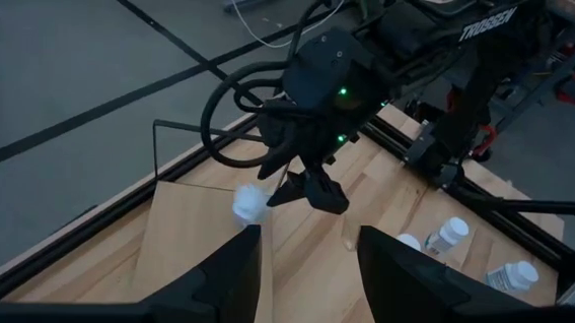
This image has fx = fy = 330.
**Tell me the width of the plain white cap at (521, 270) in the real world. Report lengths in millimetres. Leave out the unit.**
48

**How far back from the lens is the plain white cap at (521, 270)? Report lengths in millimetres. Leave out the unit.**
590

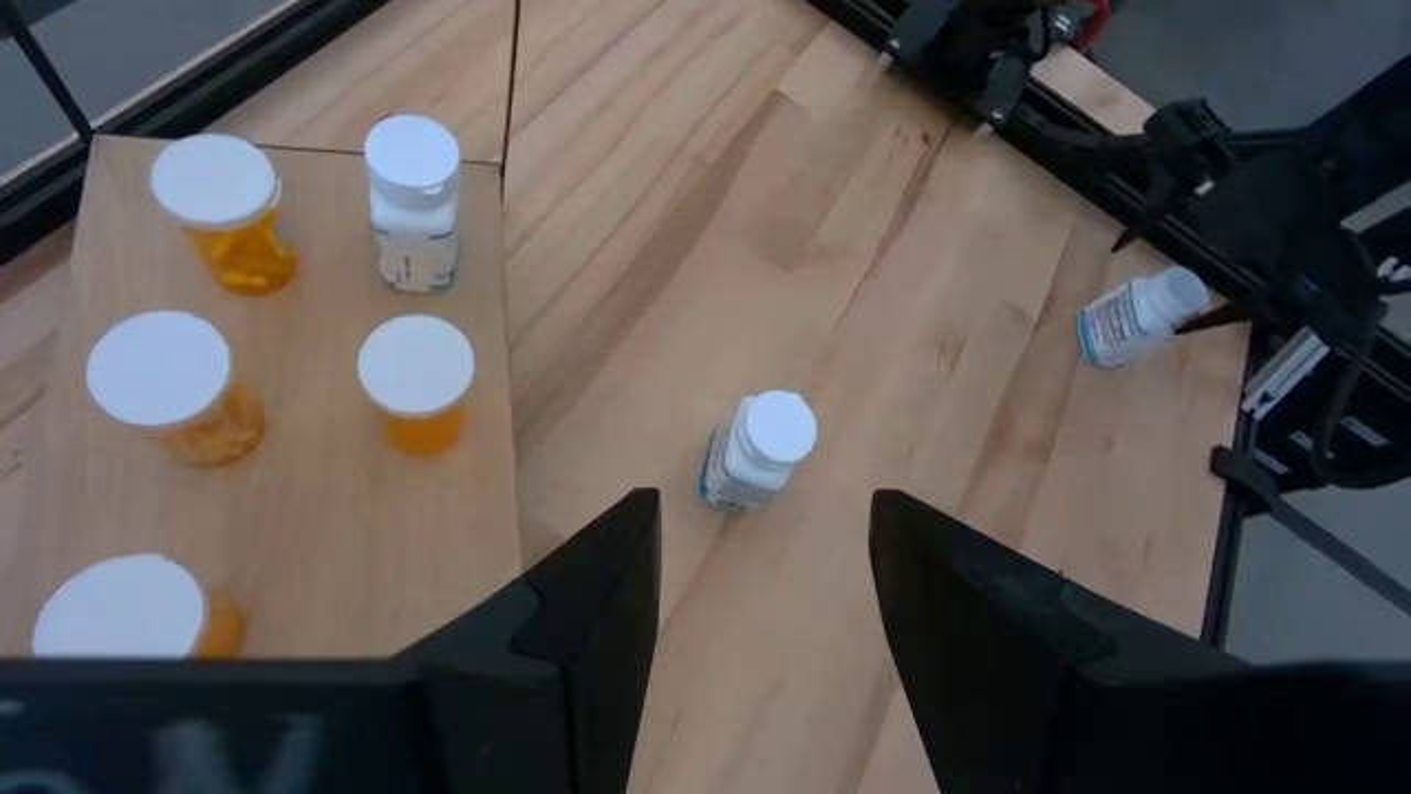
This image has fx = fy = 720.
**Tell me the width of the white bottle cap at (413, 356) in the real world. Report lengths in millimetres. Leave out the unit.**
44

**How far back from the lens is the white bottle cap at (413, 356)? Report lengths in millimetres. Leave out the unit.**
293

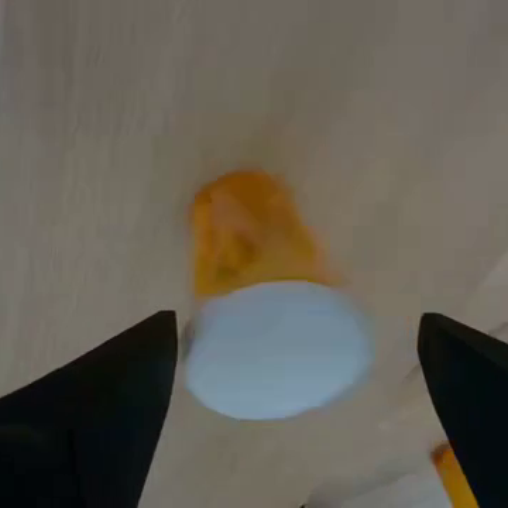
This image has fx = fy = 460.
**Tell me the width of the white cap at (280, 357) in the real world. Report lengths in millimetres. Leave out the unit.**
42

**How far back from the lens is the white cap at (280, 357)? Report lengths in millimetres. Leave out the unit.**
106

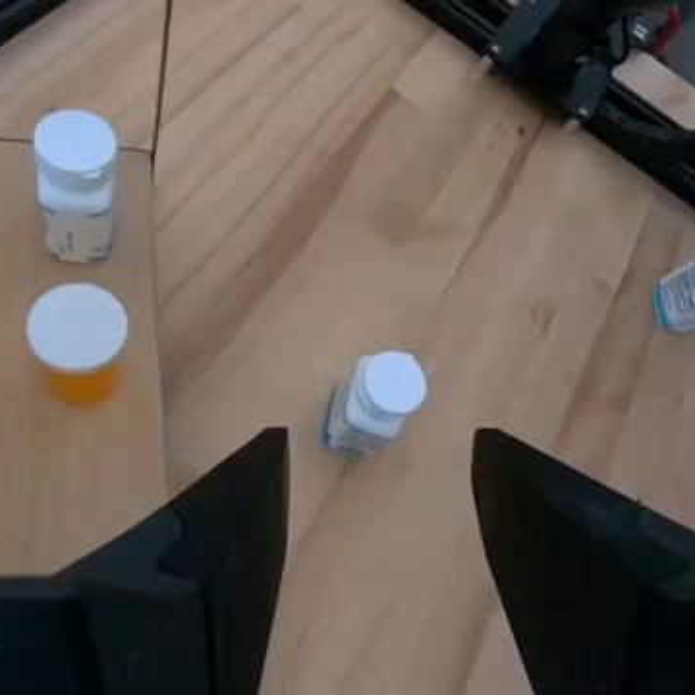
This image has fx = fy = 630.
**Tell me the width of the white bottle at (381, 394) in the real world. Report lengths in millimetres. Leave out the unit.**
43

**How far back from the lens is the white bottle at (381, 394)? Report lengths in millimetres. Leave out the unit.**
360

